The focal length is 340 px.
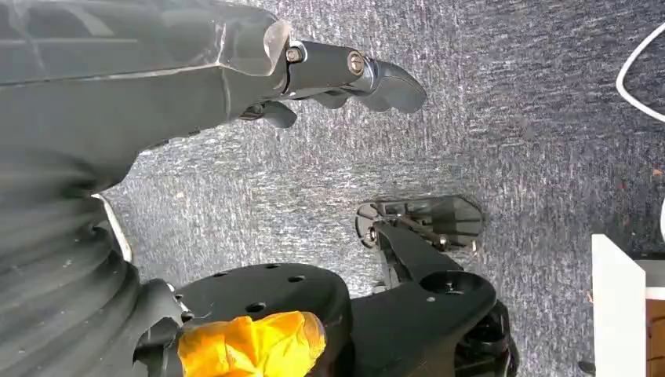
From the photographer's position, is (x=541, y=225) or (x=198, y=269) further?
(x=198, y=269)

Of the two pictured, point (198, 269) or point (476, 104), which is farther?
point (198, 269)

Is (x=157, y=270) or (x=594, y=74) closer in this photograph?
(x=594, y=74)

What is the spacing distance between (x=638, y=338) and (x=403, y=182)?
1.187ft

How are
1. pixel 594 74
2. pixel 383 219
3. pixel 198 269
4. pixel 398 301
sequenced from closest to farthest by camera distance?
pixel 398 301 → pixel 594 74 → pixel 383 219 → pixel 198 269

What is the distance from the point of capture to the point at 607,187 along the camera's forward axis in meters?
0.464

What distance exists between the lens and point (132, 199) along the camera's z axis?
3.114 feet

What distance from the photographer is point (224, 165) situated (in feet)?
2.531

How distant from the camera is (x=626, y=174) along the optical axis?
1.485 ft

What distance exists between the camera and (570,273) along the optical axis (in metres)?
0.504

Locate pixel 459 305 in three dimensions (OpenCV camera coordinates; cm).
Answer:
(7.6, 7.2, 20.9)

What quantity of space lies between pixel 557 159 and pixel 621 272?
0.167 meters

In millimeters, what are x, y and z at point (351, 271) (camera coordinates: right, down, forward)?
(28, 164, 677)

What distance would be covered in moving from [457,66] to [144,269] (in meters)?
0.986

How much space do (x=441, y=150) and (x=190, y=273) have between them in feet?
2.381

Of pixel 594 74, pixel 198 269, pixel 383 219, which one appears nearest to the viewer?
pixel 594 74

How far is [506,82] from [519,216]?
0.673ft

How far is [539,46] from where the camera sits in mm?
468

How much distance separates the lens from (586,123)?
0.461 meters

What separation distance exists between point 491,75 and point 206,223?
0.698m

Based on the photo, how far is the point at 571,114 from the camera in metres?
0.467

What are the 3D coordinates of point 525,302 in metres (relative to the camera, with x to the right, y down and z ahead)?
(0.304, 0.183, 0.540)

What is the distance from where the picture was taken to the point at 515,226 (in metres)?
0.525
